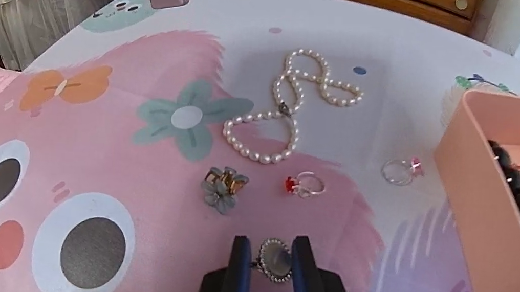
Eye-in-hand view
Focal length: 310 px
Q: Give me the signed offset of the round pearly brooch from the camera along each of the axes x right, y down, z forward, in inches.
A: (0.1, 1.6, 5.0)
Q: Determine the 3D coordinates of the flower clip in the camera frame, defined as x right, y down, z forward, and express them in inches.
A: (-0.9, 0.5, 6.0)
